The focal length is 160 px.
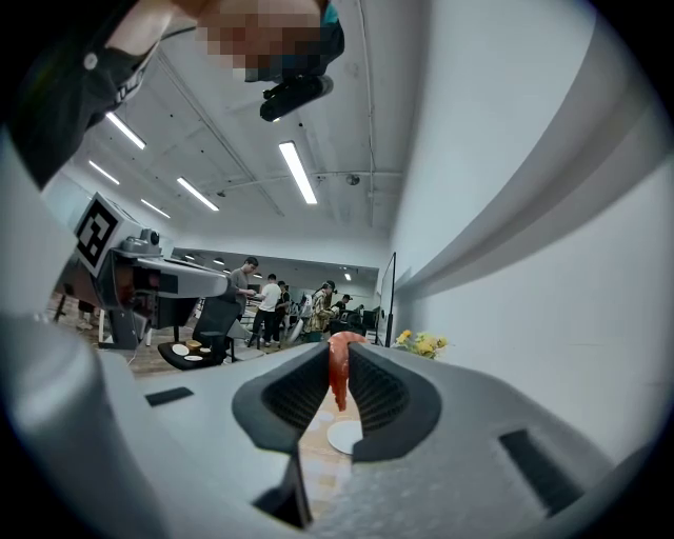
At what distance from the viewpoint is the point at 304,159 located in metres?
2.410

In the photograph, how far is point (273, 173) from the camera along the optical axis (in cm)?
280.4

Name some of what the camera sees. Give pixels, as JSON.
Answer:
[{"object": "shrimp", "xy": [335, 372]}]

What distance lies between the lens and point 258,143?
83.61 inches

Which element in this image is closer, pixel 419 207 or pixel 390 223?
pixel 419 207

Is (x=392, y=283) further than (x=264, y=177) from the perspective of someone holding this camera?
No

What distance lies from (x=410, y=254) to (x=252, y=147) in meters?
3.039

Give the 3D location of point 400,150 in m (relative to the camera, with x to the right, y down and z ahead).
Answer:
(0.784, -1.460, 1.655)

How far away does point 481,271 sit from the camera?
0.588 metres

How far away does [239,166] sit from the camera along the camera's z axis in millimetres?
2541

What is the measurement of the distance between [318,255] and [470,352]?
3422 millimetres

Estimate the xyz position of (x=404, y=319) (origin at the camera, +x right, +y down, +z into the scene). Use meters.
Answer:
(0.883, 0.701, 1.953)

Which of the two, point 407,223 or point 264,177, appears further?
point 264,177

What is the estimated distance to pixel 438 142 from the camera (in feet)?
2.415

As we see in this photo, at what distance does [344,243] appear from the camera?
3.699m

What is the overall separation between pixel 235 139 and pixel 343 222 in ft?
9.376

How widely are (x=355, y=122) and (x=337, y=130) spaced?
0.263 m

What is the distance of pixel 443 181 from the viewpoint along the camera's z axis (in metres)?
0.733
